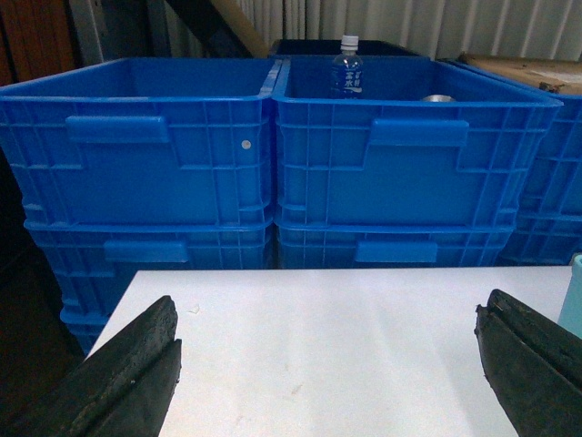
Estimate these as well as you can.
tcp to the blue crate at column 388, row 158 along the approach axis, how far
32.5 cm
Determine if the end effector, advanced 14 cm along its pointing direction, would still be short of the blue box at column 348, row 246.
Yes
Right or left: which way to slide the gripper toward the blue crate at column 388, row 158?
Right
Tell me the sideways offset of the blue box at column 348, row 246 relative to the end effector.
Right 5.8 cm
